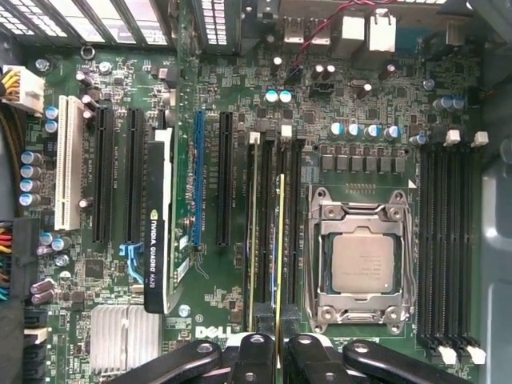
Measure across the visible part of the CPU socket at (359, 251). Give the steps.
Actual size ≈ 8.3 cm
Edges: (358, 323), (361, 203)
Size in the image = √((361 − 358)² + (323 − 203)²) = 120 px
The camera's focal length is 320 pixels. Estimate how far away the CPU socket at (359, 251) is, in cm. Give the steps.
Distance from the camera = focal length × actual size / size in the image = 320 × 8.3 / 120 = 22.1 cm
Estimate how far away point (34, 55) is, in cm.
21.3
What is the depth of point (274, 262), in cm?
21.6
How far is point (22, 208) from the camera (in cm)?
20.6
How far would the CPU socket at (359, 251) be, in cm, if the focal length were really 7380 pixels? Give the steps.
Distance from the camera = focal length × actual size / size in the image = 7380 × 8.3 / 120 = 510.5 cm
